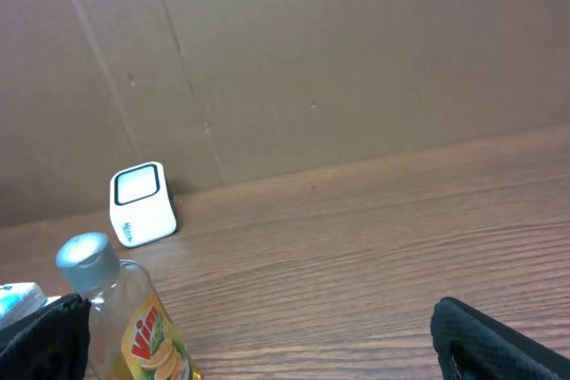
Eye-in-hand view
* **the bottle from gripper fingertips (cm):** 16.7
